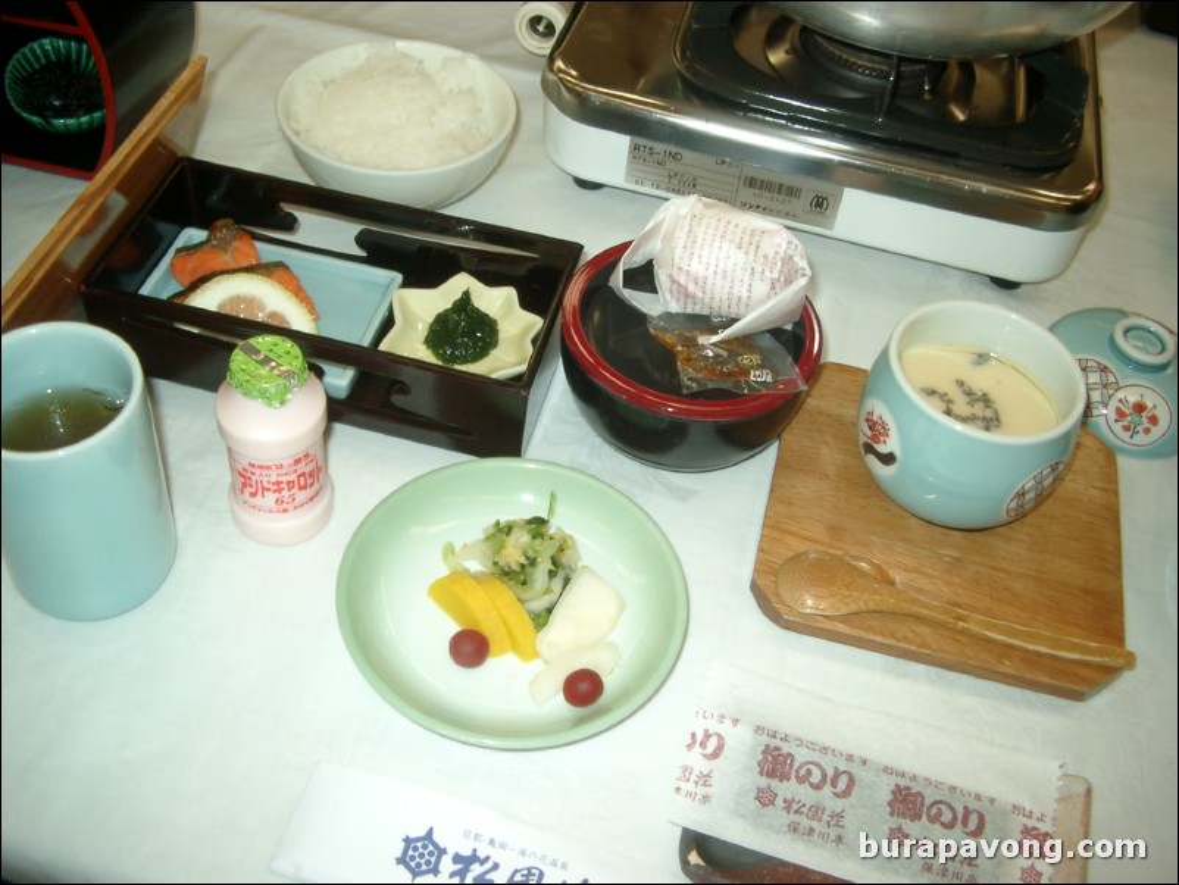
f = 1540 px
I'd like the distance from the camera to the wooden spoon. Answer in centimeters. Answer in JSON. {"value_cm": 59.5}
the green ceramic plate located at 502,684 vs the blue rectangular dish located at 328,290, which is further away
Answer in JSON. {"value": "blue rectangular dish"}
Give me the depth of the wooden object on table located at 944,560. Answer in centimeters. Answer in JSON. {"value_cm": 61.3}
